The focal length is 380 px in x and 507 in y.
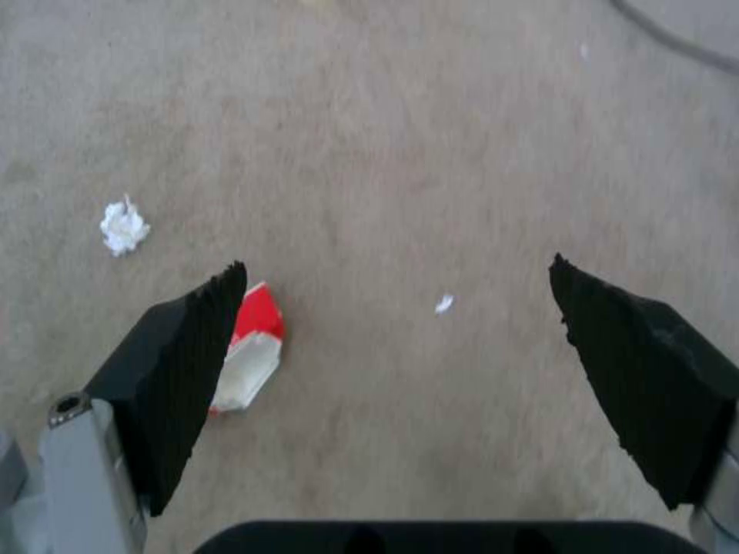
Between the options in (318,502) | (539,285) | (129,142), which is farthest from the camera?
(129,142)

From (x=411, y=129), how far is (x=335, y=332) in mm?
303

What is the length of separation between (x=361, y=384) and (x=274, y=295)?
6.49 inches

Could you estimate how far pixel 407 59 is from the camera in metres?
0.714

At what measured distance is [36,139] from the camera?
71.2cm

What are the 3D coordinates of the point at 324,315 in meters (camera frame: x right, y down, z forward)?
(-0.066, 0.041, 0.533)

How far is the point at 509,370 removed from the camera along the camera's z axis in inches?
19.12

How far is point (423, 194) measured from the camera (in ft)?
1.957

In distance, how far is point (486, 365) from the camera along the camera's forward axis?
490 mm

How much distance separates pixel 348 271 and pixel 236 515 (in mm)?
276

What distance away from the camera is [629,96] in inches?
25.19

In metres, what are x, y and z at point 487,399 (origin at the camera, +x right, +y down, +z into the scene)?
(0.148, 0.117, 0.475)

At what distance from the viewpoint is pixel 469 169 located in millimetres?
608

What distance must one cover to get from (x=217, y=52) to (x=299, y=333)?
516 mm

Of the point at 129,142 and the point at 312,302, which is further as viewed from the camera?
the point at 129,142

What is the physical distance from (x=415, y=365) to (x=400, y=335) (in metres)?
0.036

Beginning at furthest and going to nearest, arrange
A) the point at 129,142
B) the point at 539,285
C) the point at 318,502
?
the point at 129,142
the point at 539,285
the point at 318,502

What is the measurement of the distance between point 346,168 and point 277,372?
27.6 cm

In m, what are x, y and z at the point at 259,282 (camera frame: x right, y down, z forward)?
(-0.165, 0.006, 0.557)

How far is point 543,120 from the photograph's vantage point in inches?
25.00

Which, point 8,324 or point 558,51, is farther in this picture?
point 558,51

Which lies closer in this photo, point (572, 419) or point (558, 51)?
point (572, 419)

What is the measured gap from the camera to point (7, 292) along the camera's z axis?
0.587 m
